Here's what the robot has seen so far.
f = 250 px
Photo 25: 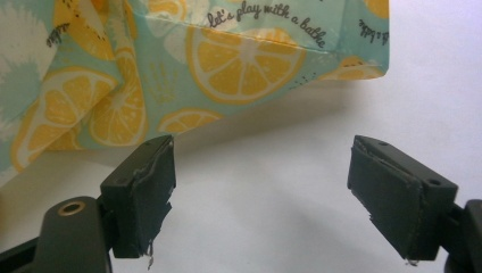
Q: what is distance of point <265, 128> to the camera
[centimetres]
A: 16.5
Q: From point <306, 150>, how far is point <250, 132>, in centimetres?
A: 3.7
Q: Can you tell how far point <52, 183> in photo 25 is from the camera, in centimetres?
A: 14.9
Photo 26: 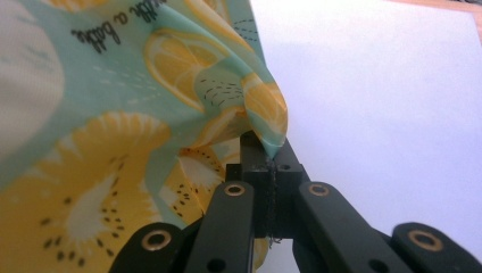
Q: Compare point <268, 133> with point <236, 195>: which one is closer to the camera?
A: point <236, 195>
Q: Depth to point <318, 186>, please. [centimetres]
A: 7.6
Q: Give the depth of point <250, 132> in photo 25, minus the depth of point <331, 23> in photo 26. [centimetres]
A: -8.9
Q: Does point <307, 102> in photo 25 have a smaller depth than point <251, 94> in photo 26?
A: No
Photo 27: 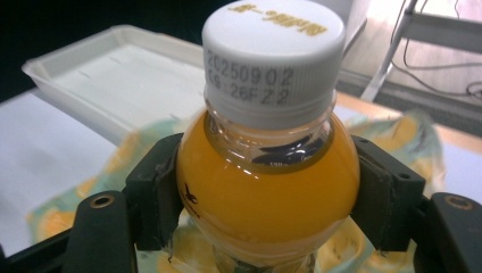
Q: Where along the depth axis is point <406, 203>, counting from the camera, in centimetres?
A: 6.9
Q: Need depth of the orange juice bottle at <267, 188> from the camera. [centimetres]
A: 6.4
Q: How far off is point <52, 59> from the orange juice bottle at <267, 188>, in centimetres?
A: 51.4
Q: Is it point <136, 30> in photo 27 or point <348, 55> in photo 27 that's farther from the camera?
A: point <348, 55> in photo 27
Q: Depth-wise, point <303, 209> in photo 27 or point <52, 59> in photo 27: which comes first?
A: point <303, 209> in photo 27
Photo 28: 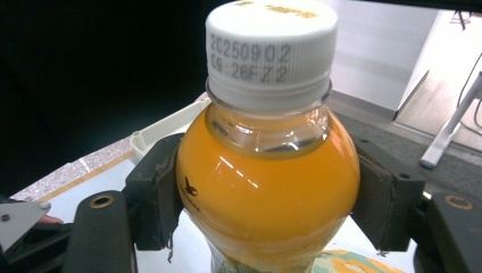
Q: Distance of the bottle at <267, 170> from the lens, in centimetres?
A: 6.3
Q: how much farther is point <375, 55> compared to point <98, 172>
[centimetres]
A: 100.6
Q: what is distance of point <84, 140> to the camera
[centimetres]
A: 114.7
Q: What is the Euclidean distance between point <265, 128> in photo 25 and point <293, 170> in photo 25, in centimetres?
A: 3.4
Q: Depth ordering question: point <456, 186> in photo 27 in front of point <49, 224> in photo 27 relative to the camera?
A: No
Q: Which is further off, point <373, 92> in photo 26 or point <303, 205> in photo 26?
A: point <373, 92> in photo 26
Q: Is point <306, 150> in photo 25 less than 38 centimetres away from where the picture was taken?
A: Yes
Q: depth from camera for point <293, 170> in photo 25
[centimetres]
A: 14.7
